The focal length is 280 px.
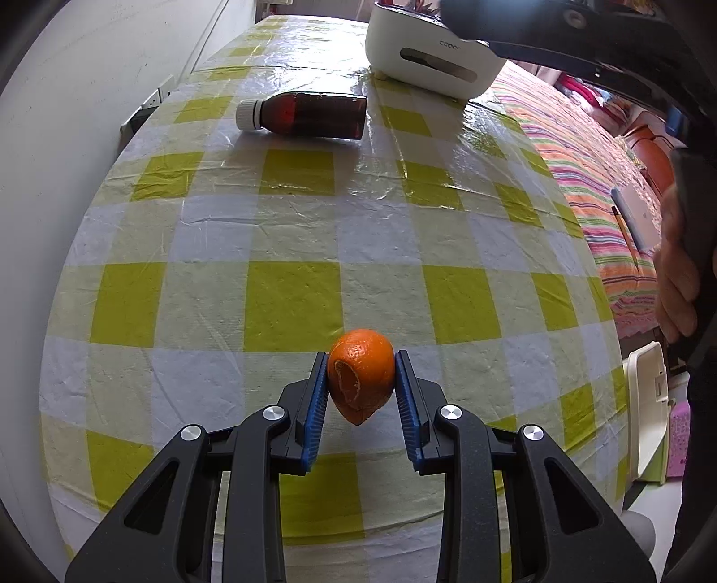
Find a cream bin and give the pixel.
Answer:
[645, 407]

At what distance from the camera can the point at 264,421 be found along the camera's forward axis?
0.233 feet

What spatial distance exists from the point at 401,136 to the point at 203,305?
0.241 m

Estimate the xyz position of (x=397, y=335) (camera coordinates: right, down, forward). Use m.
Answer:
(0.022, 0.024, 0.161)

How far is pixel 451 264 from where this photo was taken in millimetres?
193

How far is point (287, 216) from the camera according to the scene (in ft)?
0.582

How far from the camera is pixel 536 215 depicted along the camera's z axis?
25.4 centimetres

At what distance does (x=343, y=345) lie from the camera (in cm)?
10.5

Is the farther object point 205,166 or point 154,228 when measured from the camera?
point 205,166

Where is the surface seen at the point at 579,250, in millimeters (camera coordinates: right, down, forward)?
(269, -54, 257)

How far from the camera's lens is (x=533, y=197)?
0.269 m

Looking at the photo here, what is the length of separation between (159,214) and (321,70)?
0.992ft

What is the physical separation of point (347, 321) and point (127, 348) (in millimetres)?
137

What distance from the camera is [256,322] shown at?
145 millimetres

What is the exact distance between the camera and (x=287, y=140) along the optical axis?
210 mm

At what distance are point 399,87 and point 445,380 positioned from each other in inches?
14.93

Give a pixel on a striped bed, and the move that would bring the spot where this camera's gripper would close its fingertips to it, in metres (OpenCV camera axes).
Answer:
[581,180], offset (0.410, -0.246, 0.223)

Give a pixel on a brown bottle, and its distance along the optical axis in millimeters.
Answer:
(313, 114), 190 millimeters

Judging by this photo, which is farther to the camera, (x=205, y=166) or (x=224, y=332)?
(x=205, y=166)

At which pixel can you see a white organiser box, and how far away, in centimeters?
[426, 62], 26.5 centimeters

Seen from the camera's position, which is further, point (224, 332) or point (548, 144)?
point (548, 144)
